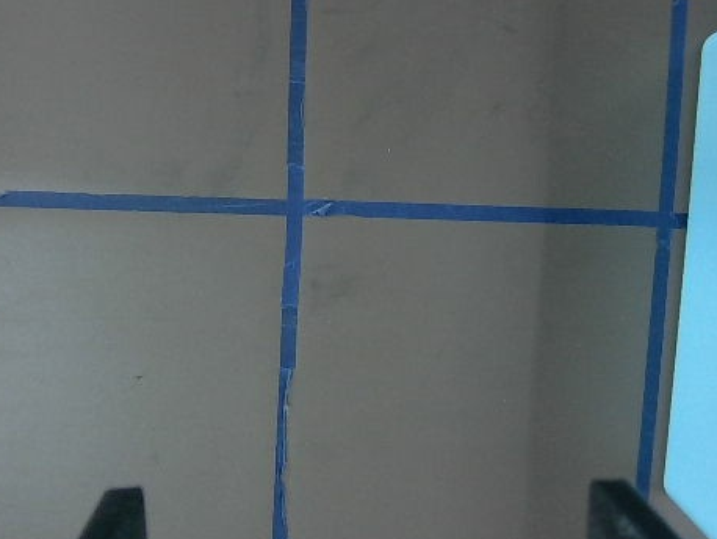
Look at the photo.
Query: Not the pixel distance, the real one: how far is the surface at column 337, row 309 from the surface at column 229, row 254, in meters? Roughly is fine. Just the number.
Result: 0.08
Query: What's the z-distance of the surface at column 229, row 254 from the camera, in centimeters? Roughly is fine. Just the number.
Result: 45
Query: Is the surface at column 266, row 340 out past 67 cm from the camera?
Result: no
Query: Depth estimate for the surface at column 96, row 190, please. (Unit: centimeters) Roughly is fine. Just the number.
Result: 43
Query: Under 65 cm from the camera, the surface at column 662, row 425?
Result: yes
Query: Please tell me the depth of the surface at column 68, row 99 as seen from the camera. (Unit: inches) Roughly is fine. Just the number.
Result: 17
